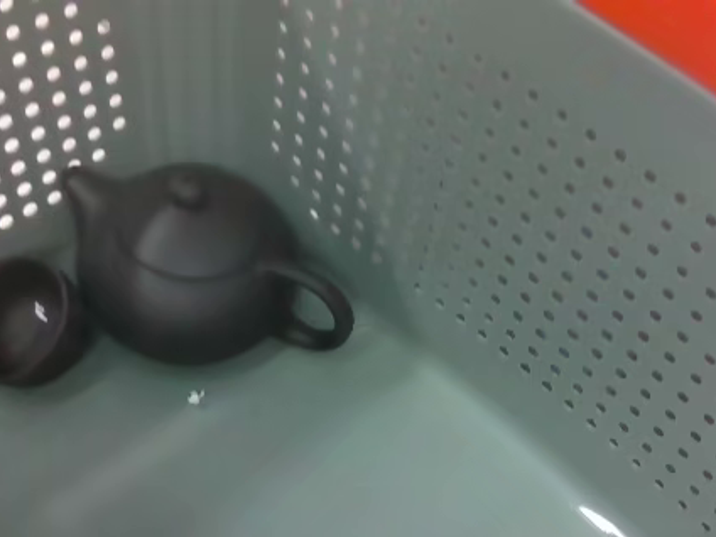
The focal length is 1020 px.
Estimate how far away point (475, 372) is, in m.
0.401
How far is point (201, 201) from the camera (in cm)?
38.2
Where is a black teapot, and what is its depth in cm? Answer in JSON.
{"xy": [189, 271], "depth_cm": 37.9}
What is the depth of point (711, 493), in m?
0.339
